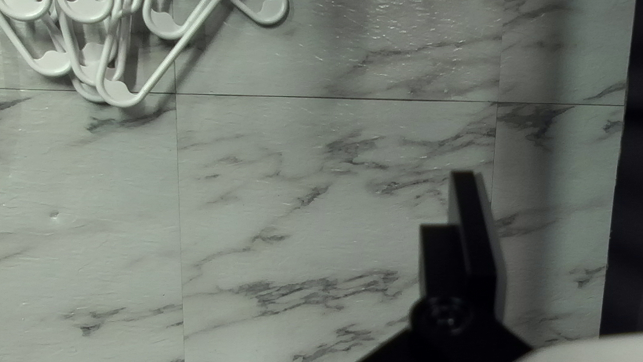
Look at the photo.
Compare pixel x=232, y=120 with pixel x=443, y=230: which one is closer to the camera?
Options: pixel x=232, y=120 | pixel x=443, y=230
pixel x=443, y=230
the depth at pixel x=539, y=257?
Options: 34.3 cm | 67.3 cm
67.3 cm
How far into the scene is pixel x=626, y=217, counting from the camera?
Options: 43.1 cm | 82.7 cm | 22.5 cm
82.7 cm
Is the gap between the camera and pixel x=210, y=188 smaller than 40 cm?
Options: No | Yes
No
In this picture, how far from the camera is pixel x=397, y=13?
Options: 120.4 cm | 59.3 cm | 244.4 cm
59.3 cm
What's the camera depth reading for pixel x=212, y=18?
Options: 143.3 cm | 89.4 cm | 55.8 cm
55.8 cm
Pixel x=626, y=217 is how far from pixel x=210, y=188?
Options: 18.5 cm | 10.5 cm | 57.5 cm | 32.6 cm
57.5 cm
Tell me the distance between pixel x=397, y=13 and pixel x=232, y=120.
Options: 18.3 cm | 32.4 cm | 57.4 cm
18.3 cm
